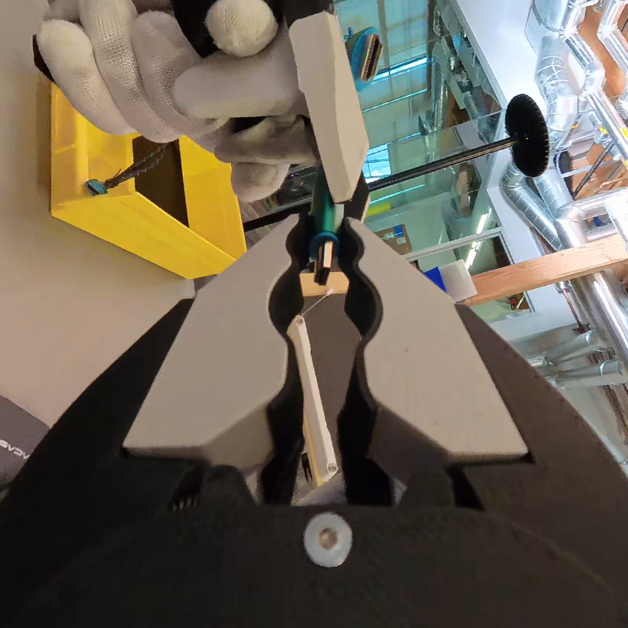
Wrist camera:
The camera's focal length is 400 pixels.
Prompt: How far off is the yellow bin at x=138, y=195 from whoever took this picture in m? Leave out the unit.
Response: 0.383

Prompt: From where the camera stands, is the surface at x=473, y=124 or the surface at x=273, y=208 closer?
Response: surface at x=473, y=124

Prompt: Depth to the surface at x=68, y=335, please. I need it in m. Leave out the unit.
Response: 0.401

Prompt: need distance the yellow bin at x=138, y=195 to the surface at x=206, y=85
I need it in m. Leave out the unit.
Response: 0.295

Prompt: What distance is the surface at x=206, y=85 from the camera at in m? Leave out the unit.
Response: 0.124

